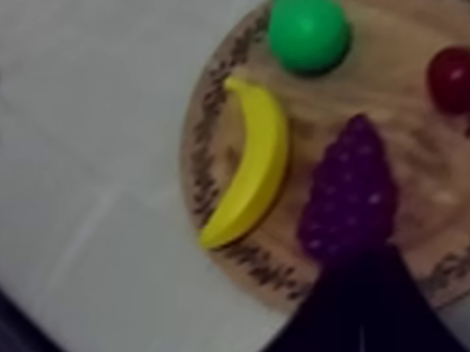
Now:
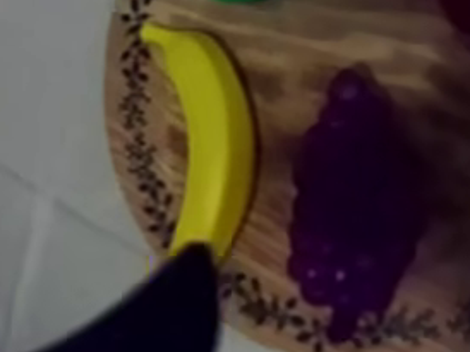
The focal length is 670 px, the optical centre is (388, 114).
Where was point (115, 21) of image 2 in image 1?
[205, 74]
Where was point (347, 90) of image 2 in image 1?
[361, 121]
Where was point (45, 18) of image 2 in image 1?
[149, 66]
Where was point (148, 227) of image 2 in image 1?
[194, 210]
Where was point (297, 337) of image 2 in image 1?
[287, 295]
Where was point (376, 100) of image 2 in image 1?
[377, 131]
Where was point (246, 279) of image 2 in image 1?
[259, 252]
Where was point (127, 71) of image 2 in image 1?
[206, 106]
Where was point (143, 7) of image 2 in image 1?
[228, 68]
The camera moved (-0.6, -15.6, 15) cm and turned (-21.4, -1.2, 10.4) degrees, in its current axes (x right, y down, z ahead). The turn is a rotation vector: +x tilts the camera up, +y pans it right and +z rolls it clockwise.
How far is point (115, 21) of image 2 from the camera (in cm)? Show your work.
Same point in image 1: (205, 74)
Lens distortion: too large to triangulate
Depth ≈ 37.6 cm
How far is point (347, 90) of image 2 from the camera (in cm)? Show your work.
Same point in image 1: (361, 121)
Lens distortion: small
With the camera's turn undone = (361, 121) rotated by (21.4, 1.2, -10.4) degrees = (352, -135)
Parallax in y = -135 - 90 = -225 px
Pixels from centre = -135 - 114 = -249 px
Depth = (focal length × move down - pixels from centre × move ahead) / parallax = (670 × (-15.6) - (-249) × 15) / (-225) = (-10452 - (-3735)) / (-225) = -6717 / (-225) = 29.9 cm
